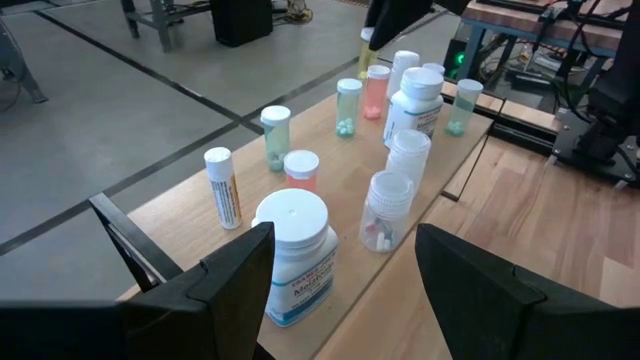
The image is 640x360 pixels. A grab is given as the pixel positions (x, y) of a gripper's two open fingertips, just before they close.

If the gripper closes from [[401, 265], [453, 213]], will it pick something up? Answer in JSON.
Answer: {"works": false, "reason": "misses"}

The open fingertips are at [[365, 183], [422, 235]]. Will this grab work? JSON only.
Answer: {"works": true}

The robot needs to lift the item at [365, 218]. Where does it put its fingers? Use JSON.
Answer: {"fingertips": [[351, 202], [420, 220]]}

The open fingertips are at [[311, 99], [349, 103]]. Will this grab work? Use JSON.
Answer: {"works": false, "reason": "finger_hits_object"}

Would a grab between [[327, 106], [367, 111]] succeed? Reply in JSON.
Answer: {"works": true}

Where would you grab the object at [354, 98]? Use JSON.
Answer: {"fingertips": [[321, 105], [373, 112]]}

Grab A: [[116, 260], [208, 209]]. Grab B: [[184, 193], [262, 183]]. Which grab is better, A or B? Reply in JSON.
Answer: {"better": "B", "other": "misses"}

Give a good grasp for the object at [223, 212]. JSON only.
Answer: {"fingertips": [[196, 192], [251, 181]]}

